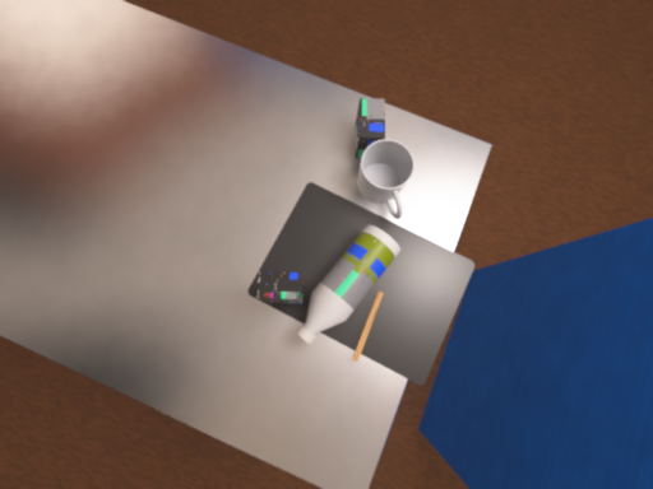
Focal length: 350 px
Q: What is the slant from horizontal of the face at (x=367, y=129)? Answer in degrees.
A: 0
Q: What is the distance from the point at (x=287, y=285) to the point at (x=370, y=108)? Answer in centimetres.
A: 33.4
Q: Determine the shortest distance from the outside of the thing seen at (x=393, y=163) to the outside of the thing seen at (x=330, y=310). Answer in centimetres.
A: 3.9
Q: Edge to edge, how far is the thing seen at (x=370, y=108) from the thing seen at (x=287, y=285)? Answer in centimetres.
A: 25.0
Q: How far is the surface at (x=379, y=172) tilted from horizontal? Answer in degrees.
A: 0
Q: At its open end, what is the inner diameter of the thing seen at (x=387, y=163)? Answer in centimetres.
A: 8.2
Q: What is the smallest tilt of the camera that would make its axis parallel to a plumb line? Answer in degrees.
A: 12
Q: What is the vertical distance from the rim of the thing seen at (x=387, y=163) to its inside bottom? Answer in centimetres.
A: 8.0
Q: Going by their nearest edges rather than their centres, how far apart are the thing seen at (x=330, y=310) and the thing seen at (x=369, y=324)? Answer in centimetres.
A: 2.2
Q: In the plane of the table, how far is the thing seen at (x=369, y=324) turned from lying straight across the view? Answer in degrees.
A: 68
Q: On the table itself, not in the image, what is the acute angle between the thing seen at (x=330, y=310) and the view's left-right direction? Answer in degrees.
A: 51
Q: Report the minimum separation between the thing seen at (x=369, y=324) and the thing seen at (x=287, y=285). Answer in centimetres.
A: 11.2
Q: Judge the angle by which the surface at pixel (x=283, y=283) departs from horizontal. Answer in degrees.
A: 0
